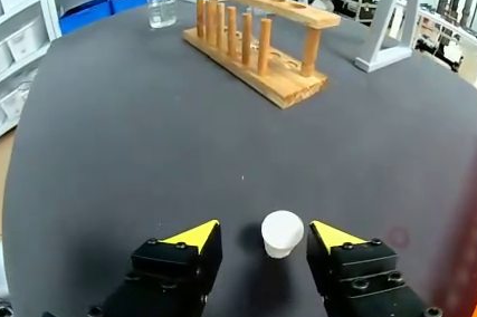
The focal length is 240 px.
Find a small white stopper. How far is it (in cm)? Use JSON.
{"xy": [283, 233], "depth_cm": 11.1}
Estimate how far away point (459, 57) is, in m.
2.08
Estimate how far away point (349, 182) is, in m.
0.17
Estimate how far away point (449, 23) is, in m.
1.13
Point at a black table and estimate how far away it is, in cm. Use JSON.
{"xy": [126, 134], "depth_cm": 19.2}
